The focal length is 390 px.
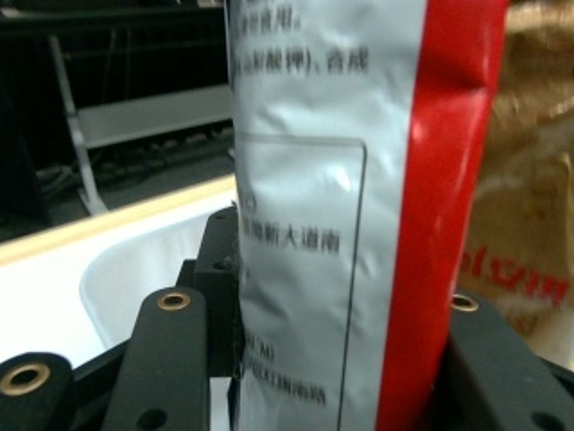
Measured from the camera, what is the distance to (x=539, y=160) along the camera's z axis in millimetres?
116

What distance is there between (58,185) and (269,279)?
5.968ft

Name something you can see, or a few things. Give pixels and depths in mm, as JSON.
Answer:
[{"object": "red-and-silver pouch", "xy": [345, 223], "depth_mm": 57}]

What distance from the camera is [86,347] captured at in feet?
0.706

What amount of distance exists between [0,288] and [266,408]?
26.1 cm

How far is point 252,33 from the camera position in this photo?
0.056 metres

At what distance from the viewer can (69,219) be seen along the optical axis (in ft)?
4.806

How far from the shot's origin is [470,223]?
0.427 feet

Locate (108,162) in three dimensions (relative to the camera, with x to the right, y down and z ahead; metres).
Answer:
(-0.896, -0.265, 1.887)

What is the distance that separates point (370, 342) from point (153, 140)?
212.1cm

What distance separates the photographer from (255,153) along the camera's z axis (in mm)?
60

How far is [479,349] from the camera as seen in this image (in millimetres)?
65

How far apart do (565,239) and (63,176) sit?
1862mm

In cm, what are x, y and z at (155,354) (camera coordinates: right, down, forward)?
(-2.1, 2.2, 5.9)

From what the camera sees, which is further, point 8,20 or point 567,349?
point 8,20

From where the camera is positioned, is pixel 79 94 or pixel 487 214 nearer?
pixel 487 214

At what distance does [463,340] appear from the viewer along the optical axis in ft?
0.221

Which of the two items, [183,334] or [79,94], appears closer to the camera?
[183,334]
